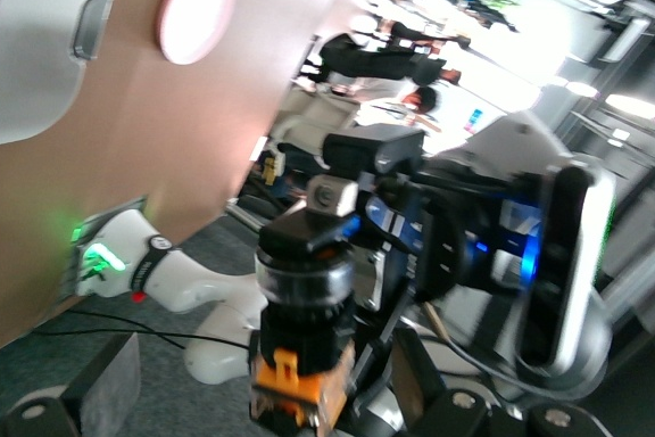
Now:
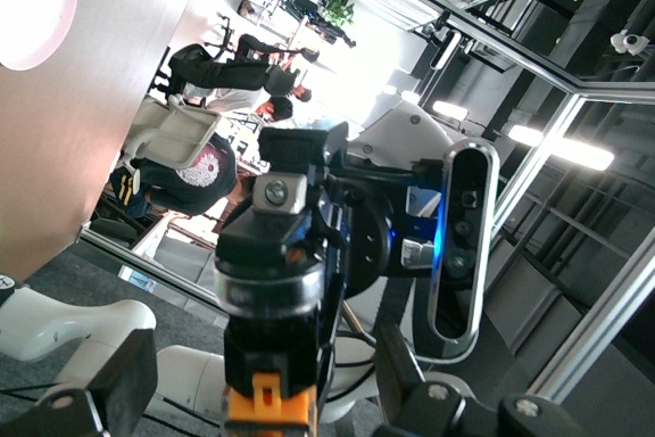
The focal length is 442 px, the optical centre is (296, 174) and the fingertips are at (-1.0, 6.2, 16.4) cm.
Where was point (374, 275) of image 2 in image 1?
[450, 285]
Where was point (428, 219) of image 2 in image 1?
[528, 238]
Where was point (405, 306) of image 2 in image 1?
[503, 324]
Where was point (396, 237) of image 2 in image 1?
[486, 250]
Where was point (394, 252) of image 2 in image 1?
[480, 265]
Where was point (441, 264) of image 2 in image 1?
[532, 287]
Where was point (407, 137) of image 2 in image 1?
[513, 147]
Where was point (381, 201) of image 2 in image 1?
[466, 212]
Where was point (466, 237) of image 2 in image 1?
[564, 263]
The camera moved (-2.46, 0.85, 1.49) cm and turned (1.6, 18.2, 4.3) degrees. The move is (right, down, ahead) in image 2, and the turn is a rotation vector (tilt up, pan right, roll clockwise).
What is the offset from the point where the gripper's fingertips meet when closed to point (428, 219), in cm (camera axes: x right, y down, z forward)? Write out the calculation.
Same point in image 1: (528, 238)
Lens distortion: small
Without the rotation = (528, 238) rotated by (-1.6, -18.2, -4.3) degrees = (375, 233)
Shift in x = 375 − 428 = -53 px
Pixels from centre = 375 − 296 = 79 px
Depth = (focal length × move right − pixels from centre × move ahead) ÷ shift = (442 × (-2.46) − 79 × 1.49) ÷ (-53) = (-1087.32 − 117.71) ÷ (-53) = -1205.03 ÷ (-53) = 22.7 cm
Right of the camera = (x − centre x) × depth ÷ focal length = (428 − 296) × 22.7 ÷ 442 = 6.8 cm
Down from the camera = (y − centre y) × depth ÷ focal length = (219 − 174) × 22.7 ÷ 442 = 2.3 cm
Offset = (right, down, depth) − fingertips = (6.8, 2.3, 22.7) − (-1.0, 6.2, 16.4) = (7.8, -3.9, 6.3) cm
Is that point where the fingertips would close? no
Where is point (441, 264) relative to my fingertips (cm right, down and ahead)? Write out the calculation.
Same point in image 1: (532, 287)
Lens distortion: small
Without the rotation = (532, 287) rotated by (-1.6, -18.2, -4.3) degrees = (381, 276)
Shift in x = 381 − 441 = -60 px
Pixels from centre = 381 − 296 = 85 px
Depth = (focal length × move right − pixels from centre × move ahead) ÷ shift = (442 × (-2.46) − 85 × 1.49) ÷ (-60) = (-1087.32 − 126.65) ÷ (-60) = -1213.97 ÷ (-60) = 20.2 cm
Right of the camera = (x − centre x) × depth ÷ focal length = (441 − 296) × 20.2 ÷ 442 = 6.6 cm
Down from the camera = (y − centre y) × depth ÷ focal length = (264 − 174) × 20.2 ÷ 442 = 4.1 cm
Offset = (right, down, depth) − fingertips = (6.6, 4.1, 20.2) − (-1.0, 6.2, 16.4) = (7.6, -2.1, 3.8) cm
Is that point where the fingertips would close? no
